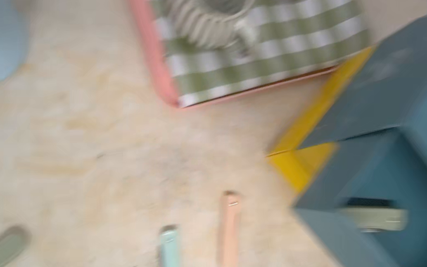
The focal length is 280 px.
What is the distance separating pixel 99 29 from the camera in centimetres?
36.6

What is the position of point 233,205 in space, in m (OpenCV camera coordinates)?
(0.029, 0.096, 0.377)

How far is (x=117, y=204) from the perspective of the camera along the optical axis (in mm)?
338

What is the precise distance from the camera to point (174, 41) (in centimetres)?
36.1

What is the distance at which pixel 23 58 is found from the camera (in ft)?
1.08

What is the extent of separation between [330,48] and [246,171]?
22.6 cm

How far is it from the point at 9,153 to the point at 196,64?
23.6cm

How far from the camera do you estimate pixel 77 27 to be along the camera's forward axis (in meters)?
0.36

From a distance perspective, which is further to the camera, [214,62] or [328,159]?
[214,62]

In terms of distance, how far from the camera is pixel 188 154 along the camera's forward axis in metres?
0.37

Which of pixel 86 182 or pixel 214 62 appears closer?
pixel 86 182

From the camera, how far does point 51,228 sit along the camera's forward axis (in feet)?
1.03

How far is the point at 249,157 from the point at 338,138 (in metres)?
0.17

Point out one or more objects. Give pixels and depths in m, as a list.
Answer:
- bench (75, 162): 0.333 m

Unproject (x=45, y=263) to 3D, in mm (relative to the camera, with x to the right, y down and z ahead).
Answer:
(-189, 138, 305)

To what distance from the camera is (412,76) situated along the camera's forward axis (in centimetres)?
23.0

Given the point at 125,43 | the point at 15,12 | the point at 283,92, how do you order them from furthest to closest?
the point at 283,92 > the point at 125,43 > the point at 15,12

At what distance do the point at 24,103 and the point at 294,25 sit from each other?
37.7cm
